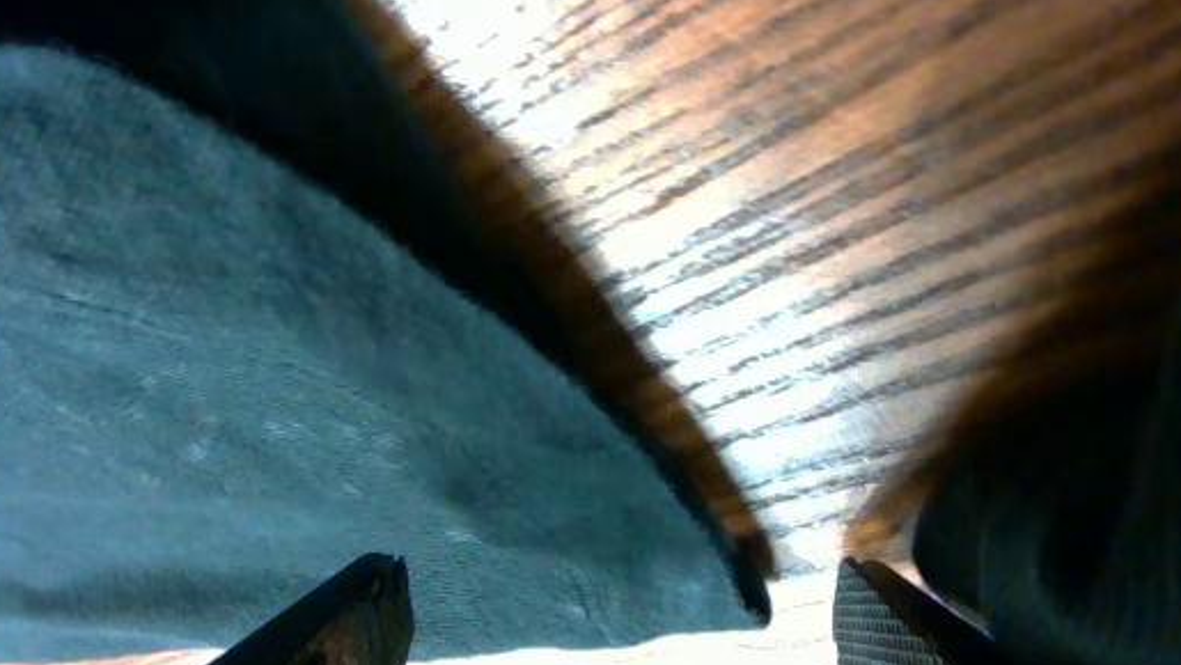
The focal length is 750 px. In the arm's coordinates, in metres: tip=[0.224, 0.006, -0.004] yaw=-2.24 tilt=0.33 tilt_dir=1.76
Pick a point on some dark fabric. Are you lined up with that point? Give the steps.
Dark fabric: pixel (1150, 551)
Going straight down, the gripper lands at: (629, 554)
Error right in the image ≈ 0.047 m
Error up in the image ≈ 0.033 m
Image right, in the arm's axes = (cos(yaw), sin(yaw)) = (cos(-2.24), sin(-2.24)) = (-0.620, -0.784)
Image up, in the arm's axes = (-sin(yaw), cos(yaw)) = (0.784, -0.620)
Move = error right · image right + error up · image up = 0.047 · (-0.620, -0.784) + 0.033 · (0.784, -0.620) = (-0.003, -0.057) m
Target = tip + move = (0.224, 0.006) + (-0.003, -0.057) = (0.221, -0.051) m
Distance to move = √((-0.003)² + (-0.057)²) = 0.057 m
Lined up (within 0.02 m)? 0.057 ≥ 0.02, so no
